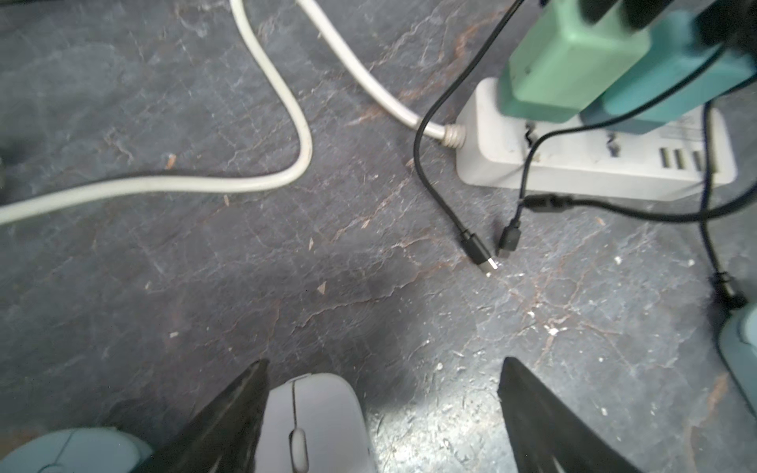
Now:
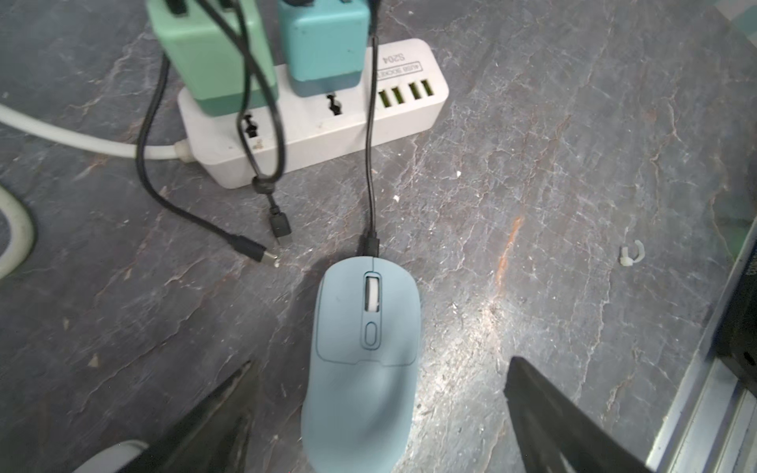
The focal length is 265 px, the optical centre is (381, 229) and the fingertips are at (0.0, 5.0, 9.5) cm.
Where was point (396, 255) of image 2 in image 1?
[604, 319]
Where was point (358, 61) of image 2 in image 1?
[678, 114]
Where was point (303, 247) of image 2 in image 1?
[516, 269]
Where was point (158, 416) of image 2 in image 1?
[356, 365]
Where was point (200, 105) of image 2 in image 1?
[498, 101]
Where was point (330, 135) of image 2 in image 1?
[598, 174]
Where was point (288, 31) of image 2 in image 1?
[655, 66]
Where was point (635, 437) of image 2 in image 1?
out of view
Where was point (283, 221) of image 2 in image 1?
[516, 237]
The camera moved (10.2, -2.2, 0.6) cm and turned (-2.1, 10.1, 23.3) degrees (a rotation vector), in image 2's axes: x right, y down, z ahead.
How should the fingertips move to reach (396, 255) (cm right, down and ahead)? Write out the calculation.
In image 1: (604, 319)
Lens distortion: small
Without the rotation = (604, 319) rotated by (2.1, -10.1, -23.3) degrees = (546, 224)
Parallax in x = 546 - 396 = 150 px
Pixels from centre = 546 - 381 = 165 px
Depth = (focal length * move right - pixels from centre * move ahead) / parallax = (265 * 10.2 - 165 * 0.6) / 150 = (2703 - 99) / 150 = 2604 / 150 = 17.4 cm
Right of the camera = (x - centre x) * depth / focal length = (396 - 381) * 17.4 / 265 = 1.0 cm
Down from the camera = (y - centre y) * depth / focal length = (255 - 229) * 17.4 / 265 = 1.7 cm
From the fingertips = (right, down, depth) - fingertips = (1.0, 1.7, 17.4) - (0.0, 5.0, 9.5) = (1.0, -3.3, 7.9) cm
Between the fingers? no
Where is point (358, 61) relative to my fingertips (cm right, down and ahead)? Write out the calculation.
In image 1: (678, 114)
Lens distortion: small
Without the rotation = (678, 114) rotated by (2.1, -10.1, -23.3) degrees = (536, 32)
Parallax in x = 536 - 358 = 178 px
Pixels from centre = 536 - 381 = 155 px
Depth = (focal length * move right - pixels from centre * move ahead) / parallax = (265 * 10.2 - 155 * 0.6) / 178 = (2703 - 93) / 178 = 2610 / 178 = 14.7 cm
Right of the camera: about -1.3 cm
Down from the camera: about -8.7 cm
From the fingertips = (right, down, depth) - fingertips = (-1.3, -8.7, 14.7) - (0.0, 5.0, 9.5) = (-1.3, -13.7, 5.2) cm
Between the fingers? no
